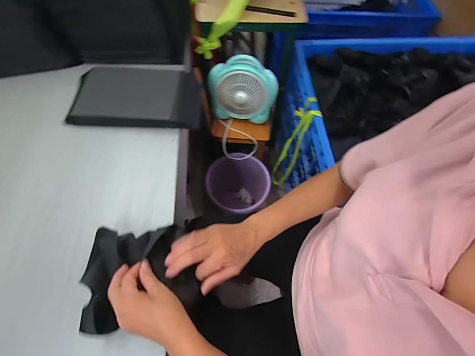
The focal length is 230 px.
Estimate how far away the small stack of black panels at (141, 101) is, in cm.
56.9
